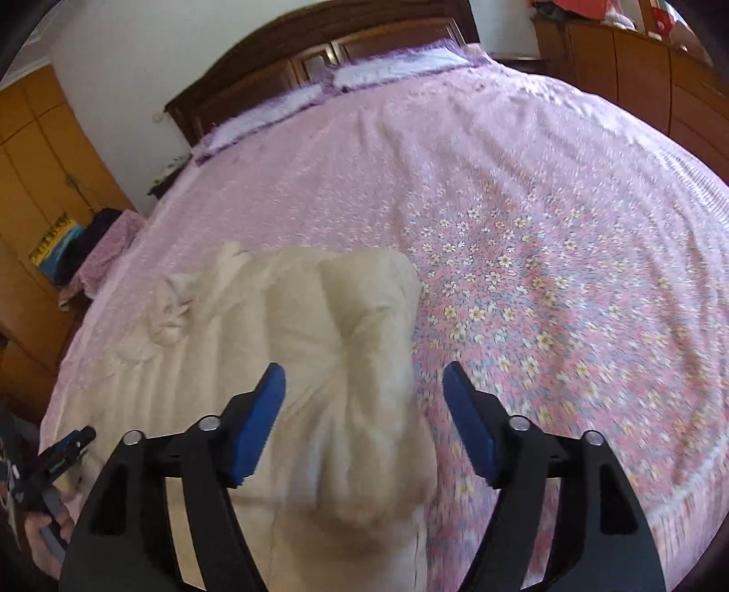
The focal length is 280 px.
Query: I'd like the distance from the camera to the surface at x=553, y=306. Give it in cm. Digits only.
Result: 15.8
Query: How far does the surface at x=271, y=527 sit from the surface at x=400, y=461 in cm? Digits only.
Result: 8.5
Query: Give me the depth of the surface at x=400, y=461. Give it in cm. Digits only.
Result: 10.6
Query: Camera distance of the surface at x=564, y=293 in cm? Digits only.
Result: 16.0
